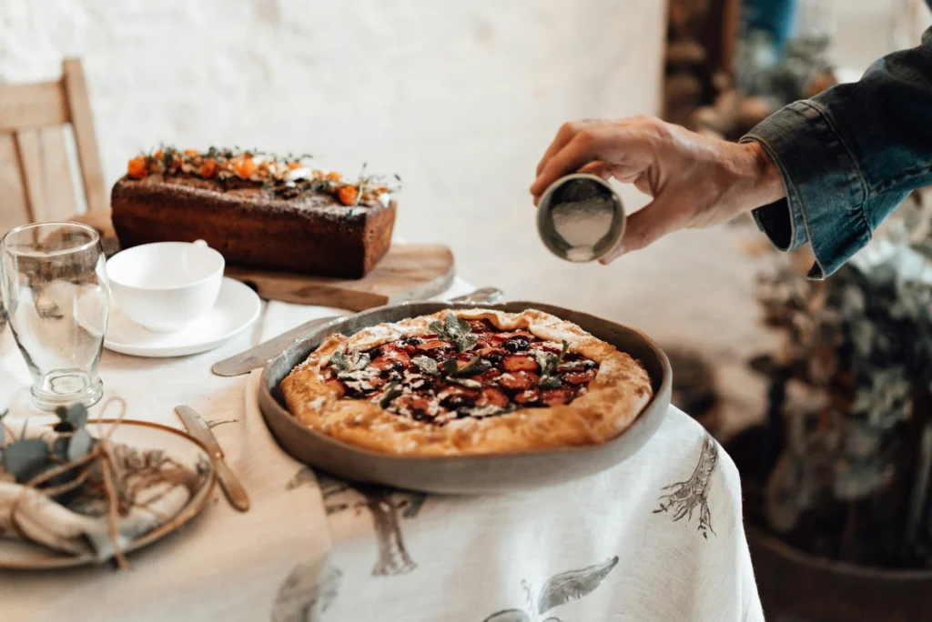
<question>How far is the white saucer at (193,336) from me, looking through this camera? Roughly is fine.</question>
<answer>117 centimeters</answer>
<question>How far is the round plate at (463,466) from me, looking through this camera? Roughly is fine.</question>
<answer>91 centimeters</answer>
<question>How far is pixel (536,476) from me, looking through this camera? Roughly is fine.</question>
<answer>93 centimeters</answer>
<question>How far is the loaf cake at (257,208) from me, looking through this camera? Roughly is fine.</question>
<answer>134 centimeters</answer>
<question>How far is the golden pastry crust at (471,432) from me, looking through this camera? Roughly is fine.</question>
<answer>94 centimeters</answer>
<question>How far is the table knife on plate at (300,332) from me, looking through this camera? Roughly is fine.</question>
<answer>117 centimeters</answer>
